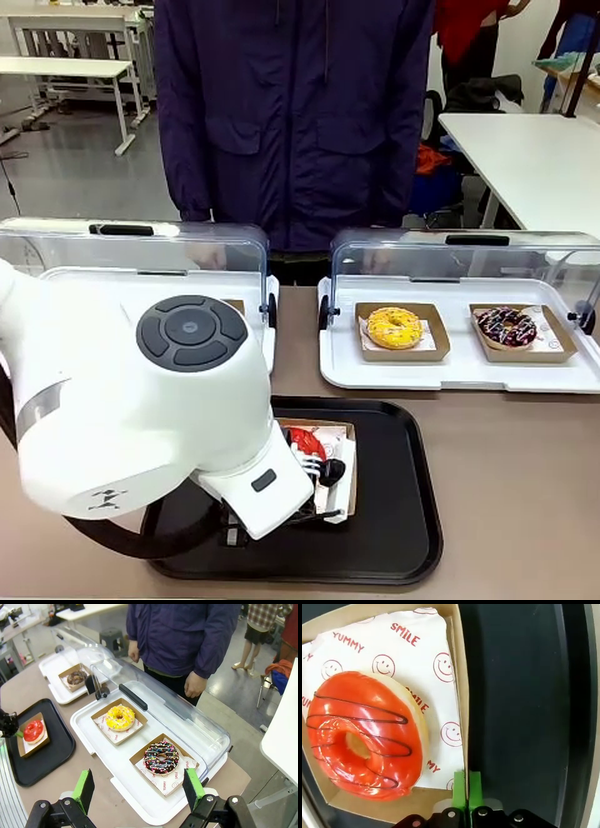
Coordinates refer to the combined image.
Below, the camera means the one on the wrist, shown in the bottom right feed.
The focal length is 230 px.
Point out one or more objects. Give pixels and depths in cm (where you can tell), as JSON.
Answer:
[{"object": "glossy red-glazed ring donut", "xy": [365, 735]}, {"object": "flat black rectangular tray", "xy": [513, 679], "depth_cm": 12.9}, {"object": "shallow brown cardboard holder", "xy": [458, 671], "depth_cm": 12.1}]

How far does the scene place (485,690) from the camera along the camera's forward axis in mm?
136

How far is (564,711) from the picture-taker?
0.126 m

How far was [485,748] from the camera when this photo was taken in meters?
0.148

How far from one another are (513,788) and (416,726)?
8.3 centimetres

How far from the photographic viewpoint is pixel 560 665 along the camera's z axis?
0.388ft

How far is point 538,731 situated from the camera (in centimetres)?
13.4

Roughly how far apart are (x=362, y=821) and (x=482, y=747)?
0.167 metres

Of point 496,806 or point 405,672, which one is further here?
point 405,672

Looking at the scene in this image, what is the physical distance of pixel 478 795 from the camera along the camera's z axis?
0.370ft

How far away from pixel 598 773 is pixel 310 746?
211mm

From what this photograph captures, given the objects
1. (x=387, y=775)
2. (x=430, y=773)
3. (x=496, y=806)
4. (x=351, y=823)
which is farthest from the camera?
(x=351, y=823)

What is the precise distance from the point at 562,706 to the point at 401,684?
99mm

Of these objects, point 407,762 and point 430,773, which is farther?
point 430,773

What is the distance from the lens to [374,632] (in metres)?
0.127

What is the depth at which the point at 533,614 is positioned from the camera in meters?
0.113

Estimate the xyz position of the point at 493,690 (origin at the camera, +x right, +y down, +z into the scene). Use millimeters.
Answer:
(25, -15, 134)

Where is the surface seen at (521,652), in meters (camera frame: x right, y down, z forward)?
(0.041, -0.037, 0.123)
